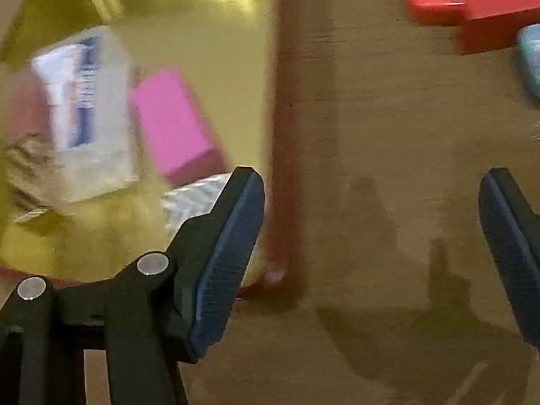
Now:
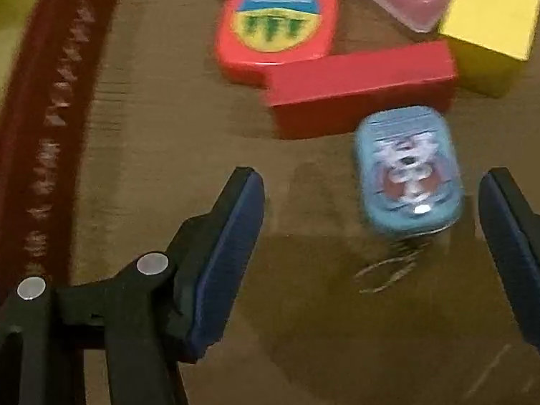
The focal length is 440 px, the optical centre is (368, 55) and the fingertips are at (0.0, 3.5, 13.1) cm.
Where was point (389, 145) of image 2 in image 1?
out of view
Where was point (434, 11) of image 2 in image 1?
out of view
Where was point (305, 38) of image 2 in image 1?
out of view
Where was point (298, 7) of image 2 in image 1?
out of view
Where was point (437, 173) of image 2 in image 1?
out of view
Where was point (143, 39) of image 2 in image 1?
[332, 1]
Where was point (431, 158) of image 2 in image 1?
out of view
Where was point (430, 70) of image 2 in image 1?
out of view
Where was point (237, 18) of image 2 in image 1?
out of view
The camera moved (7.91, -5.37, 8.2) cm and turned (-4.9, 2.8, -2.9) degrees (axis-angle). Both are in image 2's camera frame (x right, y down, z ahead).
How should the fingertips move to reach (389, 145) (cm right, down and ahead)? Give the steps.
Match in image 1: out of view, so can't triangulate
Depth ≈ 14.2 cm
Right of the camera = (x − centre x) × depth ÷ focal length = (389 − 368) × 14.2 ÷ 440 = 0.7 cm
Down from the camera = (y − centre y) × depth ÷ focal length = (145 − 55) × 14.2 ÷ 440 = 2.9 cm
Offset = (right, down, depth) − fingertips = (0.7, 2.9, 14.2) − (0.0, 3.5, 13.1) = (0.7, -0.6, 1.1) cm
Is that point where the fingertips would close? maybe
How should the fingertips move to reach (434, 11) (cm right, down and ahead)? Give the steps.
Match in image 1: out of view, so can't triangulate
Depth ≈ 18.5 cm
Right of the camera = (x − centre x) × depth ÷ focal length = (434 − 368) × 18.5 ÷ 440 = 2.8 cm
Down from the camera = (y − centre y) × depth ÷ focal length = (11 − 55) × 18.5 ÷ 440 = -1.9 cm
Offset = (right, down, depth) − fingertips = (2.8, -1.9, 18.5) − (0.0, 3.5, 13.1) = (2.8, -5.4, 5.4) cm
Is that point where the fingertips would close? no
